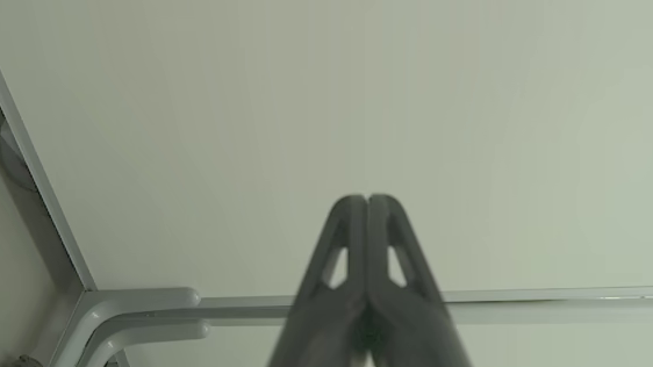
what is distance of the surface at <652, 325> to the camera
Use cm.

The camera sees the surface at <652, 325> at a depth of 90.0 cm.

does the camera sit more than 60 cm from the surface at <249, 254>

Yes

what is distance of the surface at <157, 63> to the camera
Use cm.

The camera is separated from the surface at <157, 63> by 71.5 cm.

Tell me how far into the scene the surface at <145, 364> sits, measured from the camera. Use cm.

The z-distance from the camera to the surface at <145, 364> is 108.1 cm.

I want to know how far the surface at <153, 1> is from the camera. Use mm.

Measured from the camera, the surface at <153, 1> is 668 mm away.

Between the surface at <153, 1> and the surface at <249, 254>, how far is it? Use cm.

Between the surface at <249, 254> and the surface at <153, 1>, the distance is 39.8 cm.

